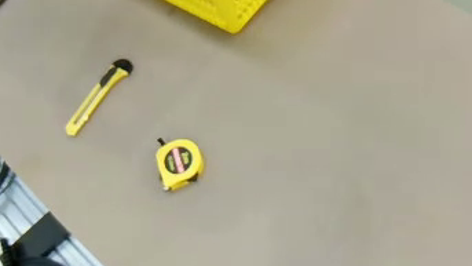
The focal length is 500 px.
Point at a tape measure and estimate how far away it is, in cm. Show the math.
Position in the image: (179, 157)
Edges: (179, 139), (179, 188)
Size in pixels = 188 - 139 = 49 px
Real size ≈ 6.4 cm
Depth = focal length × real size / size in pixels = 500 × 6.4 / 49 = 65.3 cm
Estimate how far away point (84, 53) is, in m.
0.794
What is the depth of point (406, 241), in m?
0.562
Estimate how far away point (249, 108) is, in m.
0.681
